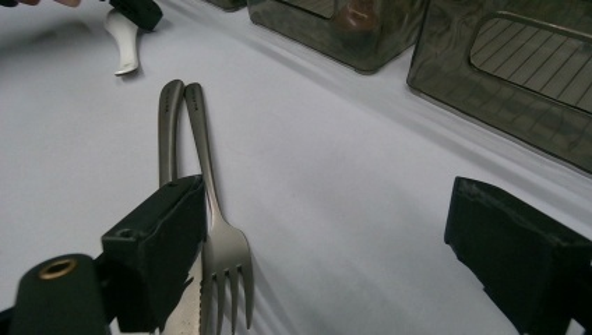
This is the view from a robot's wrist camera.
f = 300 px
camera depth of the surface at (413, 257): 5.3 in.
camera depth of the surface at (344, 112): 7.9 in.
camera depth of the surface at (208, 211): 6.3 in.
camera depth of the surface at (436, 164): 6.6 in.
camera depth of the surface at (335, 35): 8.8 in.
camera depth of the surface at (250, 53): 10.2 in.
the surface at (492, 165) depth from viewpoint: 6.5 in.
